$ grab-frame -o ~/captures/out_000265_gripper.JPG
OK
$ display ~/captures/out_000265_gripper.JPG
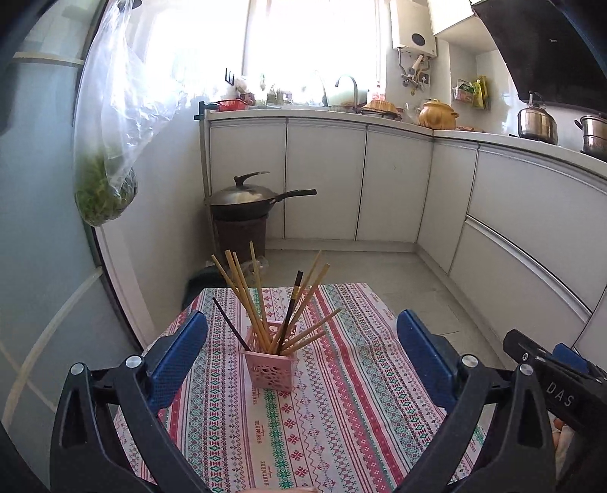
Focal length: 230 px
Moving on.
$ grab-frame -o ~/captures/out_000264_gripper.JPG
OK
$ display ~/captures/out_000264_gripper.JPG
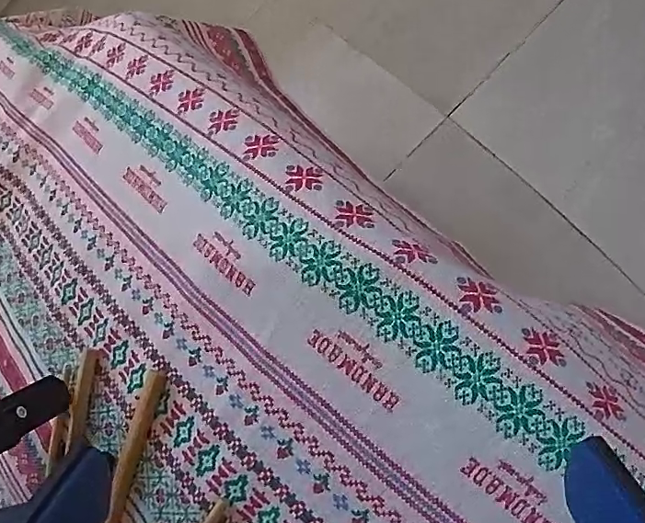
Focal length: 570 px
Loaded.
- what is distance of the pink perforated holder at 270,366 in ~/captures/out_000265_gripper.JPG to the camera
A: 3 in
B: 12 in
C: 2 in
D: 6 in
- B
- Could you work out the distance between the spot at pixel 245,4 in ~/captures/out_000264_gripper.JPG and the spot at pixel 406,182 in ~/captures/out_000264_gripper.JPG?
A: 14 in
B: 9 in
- A
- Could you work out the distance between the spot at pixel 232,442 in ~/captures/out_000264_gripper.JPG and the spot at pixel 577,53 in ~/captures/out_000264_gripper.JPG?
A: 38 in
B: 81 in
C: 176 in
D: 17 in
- D
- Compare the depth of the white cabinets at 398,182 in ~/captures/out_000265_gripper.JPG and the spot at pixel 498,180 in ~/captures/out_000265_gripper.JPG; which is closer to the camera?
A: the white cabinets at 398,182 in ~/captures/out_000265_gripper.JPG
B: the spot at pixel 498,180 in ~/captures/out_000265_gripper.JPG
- B
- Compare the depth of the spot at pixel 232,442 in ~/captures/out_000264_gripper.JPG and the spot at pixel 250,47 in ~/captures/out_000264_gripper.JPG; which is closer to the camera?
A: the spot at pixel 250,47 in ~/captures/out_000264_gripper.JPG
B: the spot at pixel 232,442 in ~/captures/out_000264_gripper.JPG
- B
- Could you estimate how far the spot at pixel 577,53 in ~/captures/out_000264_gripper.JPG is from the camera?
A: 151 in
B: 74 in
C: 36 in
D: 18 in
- D
